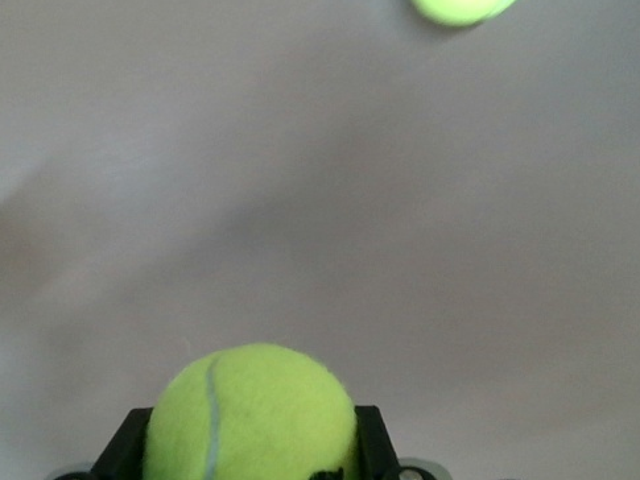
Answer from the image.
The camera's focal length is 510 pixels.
Of the spot at pixel <202, 157> and the spot at pixel <375, 400>, the more remote from the camera is the spot at pixel <375, 400>.
Between the spot at pixel <304, 19> and the spot at pixel <375, 400>, the distance is 12 inches.
Of the spot at pixel <12, 206> and the spot at pixel <304, 19>, the one farther from the camera is the spot at pixel <12, 206>.
Relative to the camera, the spot at pixel <129, 216> sits at a depth of 16 inches.
The spot at pixel <259, 203> has a depth from the camera of 15 inches.
The spot at pixel <557, 293> appears at a camera distance of 15 inches.
